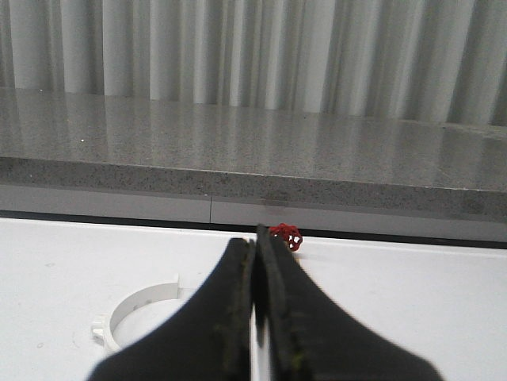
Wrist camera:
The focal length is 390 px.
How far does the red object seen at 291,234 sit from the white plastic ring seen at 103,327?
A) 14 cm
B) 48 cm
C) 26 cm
C
